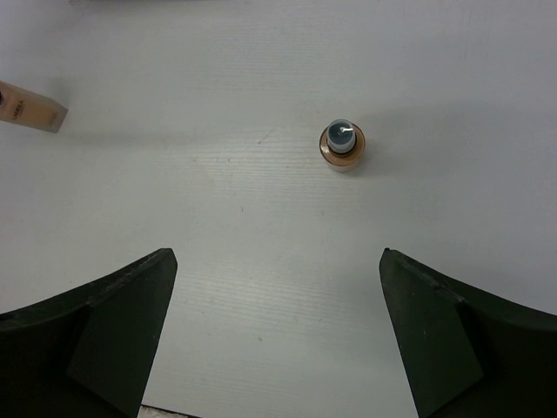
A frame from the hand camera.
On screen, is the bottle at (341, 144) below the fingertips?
no
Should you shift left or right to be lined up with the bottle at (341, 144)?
right
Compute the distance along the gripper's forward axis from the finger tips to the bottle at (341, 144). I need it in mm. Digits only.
104
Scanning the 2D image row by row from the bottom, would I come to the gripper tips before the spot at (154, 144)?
yes
